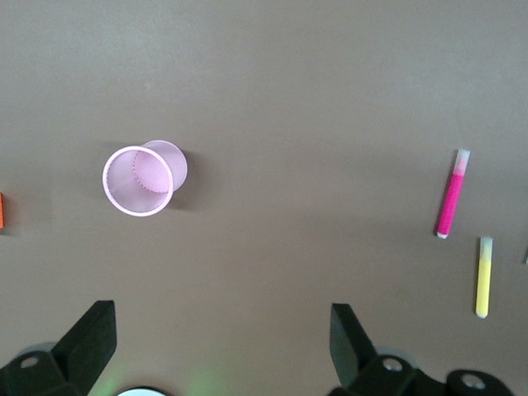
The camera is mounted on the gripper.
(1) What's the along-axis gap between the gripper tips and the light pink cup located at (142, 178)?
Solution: 386mm or so.
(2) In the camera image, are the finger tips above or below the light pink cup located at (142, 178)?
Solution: The finger tips appear below the light pink cup located at (142, 178) in the camera image.
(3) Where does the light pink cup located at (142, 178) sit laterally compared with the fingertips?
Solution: Estimate: 145mm left.
